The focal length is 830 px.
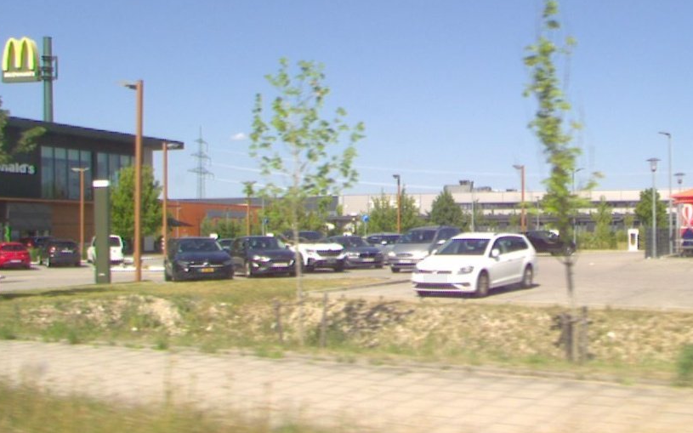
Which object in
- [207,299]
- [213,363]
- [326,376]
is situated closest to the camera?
[326,376]

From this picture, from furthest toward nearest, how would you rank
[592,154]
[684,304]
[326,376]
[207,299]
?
[207,299] > [684,304] > [592,154] > [326,376]

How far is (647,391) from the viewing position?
718 cm

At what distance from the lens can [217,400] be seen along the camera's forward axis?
7825 millimetres

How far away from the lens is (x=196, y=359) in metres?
10.3

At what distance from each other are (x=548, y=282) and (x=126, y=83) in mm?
14263

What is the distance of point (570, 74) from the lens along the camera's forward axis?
1222 centimetres

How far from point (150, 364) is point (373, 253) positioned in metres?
26.0

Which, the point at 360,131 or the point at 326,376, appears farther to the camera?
the point at 360,131

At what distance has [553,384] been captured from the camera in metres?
7.73

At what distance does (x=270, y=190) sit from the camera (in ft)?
50.2

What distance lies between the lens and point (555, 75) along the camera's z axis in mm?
12431

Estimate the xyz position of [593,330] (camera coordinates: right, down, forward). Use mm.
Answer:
(4699, 2074, 15357)

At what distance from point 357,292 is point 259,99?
25.2ft

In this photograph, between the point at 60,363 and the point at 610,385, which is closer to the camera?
the point at 610,385

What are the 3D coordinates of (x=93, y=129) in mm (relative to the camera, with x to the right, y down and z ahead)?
(-18640, -6171, 65926)

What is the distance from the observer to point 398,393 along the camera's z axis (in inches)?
302

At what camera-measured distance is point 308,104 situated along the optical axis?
15.1 metres

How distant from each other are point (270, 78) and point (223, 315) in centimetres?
619

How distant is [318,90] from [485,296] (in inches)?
281

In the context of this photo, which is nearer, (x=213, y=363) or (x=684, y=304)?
(x=213, y=363)

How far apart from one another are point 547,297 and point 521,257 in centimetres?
201

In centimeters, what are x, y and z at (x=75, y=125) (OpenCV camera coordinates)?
(-1954, -631, 6451)
